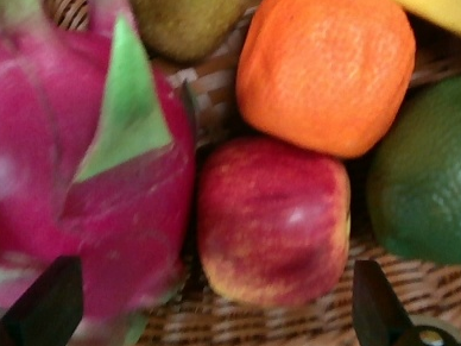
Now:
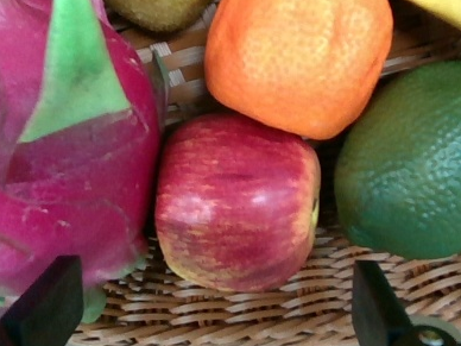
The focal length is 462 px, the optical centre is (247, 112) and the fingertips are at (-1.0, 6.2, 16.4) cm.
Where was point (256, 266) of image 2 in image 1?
[299, 280]
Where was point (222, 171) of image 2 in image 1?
[260, 193]
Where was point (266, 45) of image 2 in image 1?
[301, 73]
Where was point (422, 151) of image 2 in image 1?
[454, 162]
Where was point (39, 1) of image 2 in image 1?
[83, 44]
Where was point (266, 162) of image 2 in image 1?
[301, 181]
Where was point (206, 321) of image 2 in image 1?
[247, 337]
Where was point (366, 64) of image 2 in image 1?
[394, 86]
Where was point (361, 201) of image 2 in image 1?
[398, 213]
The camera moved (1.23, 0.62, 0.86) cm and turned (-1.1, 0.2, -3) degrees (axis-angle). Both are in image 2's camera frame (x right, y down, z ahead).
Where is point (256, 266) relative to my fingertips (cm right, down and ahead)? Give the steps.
Same point in image 1: (299, 280)
Lens distortion: small
Without the rotation = (299, 280) rotated by (1.1, -0.2, 3) degrees = (288, 272)
Shift in x = 288 - 256 = 32 px
Pixels from centre = 288 - 247 = 41 px
Depth = (focal length * move right - pixels from centre * move ahead) / shift = (462 * 1.23 - 41 * 0.86) / 32 = (568.26 - 35.26) / 32 = 533 / 32 = 16.7 cm
Right of the camera = (x - centre x) * depth / focal length = (256 - 247) * 16.7 / 462 = 0.3 cm
Down from the camera = (y - centre y) * depth / focal length = (266 - 112) * 16.7 / 462 = 5.6 cm
From the fingertips = (right, down, depth) - fingertips = (0.3, 5.6, 16.7) - (-1.0, 6.2, 16.4) = (1.3, -0.6, 0.3) cm
Is that point where the fingertips would close? yes
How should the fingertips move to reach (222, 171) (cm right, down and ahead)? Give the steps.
Same point in image 1: (260, 193)
Lens distortion: small
Without the rotation = (260, 193) rotated by (1.1, -0.2, 3) degrees = (254, 184)
Shift in x = 254 - 222 = 32 px
Pixels from centre = 254 - 247 = 7 px
Depth = (focal length * move right - pixels from centre * move ahead) / shift = (462 * 1.23 - 7 * 0.86) / 32 = (568.26 - 6.02) / 32 = 562.24 / 32 = 17.6 cm
Right of the camera = (x - centre x) * depth / focal length = (222 - 247) * 17.6 / 462 = -1.0 cm
Down from the camera = (y - centre y) * depth / focal length = (171 - 112) * 17.6 / 462 = 2.2 cm
From the fingertips = (right, down, depth) - fingertips = (-1.0, 2.2, 17.6) - (-1.0, 6.2, 16.4) = (0.0, -4.0, 1.2) cm
Is that point where the fingertips would close? no
